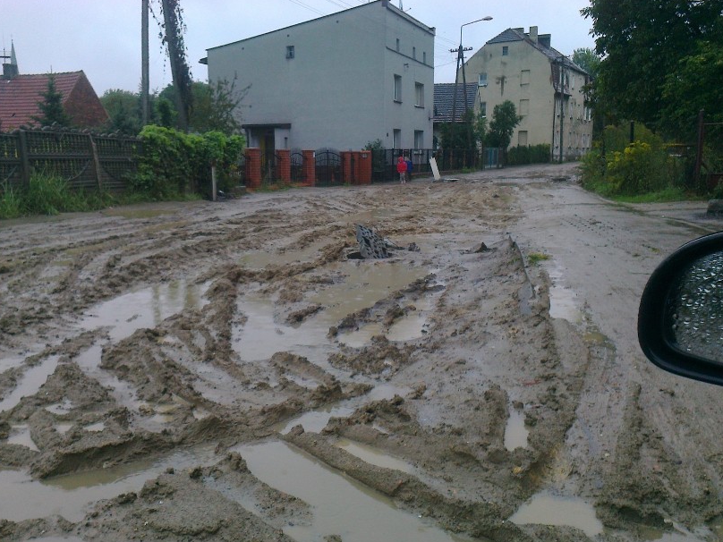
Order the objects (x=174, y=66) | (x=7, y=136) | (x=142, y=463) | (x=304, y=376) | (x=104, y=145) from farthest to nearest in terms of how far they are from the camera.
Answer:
(x=174, y=66) > (x=104, y=145) > (x=7, y=136) > (x=304, y=376) > (x=142, y=463)

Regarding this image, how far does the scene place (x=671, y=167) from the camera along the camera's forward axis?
67.1 ft

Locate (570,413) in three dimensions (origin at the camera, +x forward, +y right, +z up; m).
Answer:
(4.53, 1.33, -0.91)

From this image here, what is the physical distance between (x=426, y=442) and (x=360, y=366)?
1732mm

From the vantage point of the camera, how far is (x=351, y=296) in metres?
8.84

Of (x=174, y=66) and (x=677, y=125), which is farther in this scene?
(x=174, y=66)

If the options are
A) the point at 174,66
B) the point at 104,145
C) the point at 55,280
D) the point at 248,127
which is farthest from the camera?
the point at 248,127

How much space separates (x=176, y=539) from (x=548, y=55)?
70.8m

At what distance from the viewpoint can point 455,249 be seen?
12.7 m

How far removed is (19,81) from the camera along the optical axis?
3526cm

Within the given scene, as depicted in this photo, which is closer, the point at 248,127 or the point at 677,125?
the point at 677,125

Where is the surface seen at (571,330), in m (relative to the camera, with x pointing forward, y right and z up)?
(6.41, 1.88, -0.53)

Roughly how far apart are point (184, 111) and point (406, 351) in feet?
79.7

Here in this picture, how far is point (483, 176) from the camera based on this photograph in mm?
42859

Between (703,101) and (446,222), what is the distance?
7424 mm

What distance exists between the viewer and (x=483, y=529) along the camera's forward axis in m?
3.23

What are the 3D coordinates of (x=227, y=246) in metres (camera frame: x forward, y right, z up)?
(12.63, -2.37, 0.44)

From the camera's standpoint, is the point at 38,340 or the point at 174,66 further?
the point at 174,66

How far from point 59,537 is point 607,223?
13615 mm

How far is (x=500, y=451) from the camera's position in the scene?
394 cm

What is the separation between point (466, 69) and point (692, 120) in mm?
55966

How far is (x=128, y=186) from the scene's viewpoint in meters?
20.6

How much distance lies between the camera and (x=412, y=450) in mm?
4068
